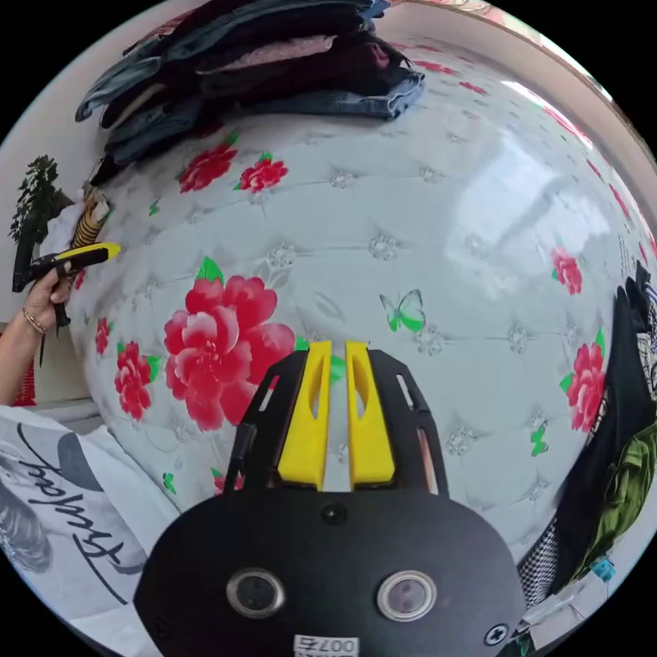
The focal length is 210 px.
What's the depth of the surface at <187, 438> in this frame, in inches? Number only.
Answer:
9.9
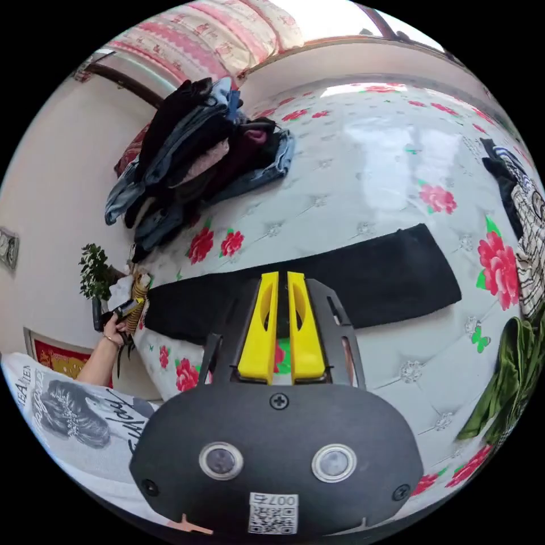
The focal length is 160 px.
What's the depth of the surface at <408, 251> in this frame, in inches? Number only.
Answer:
8.3
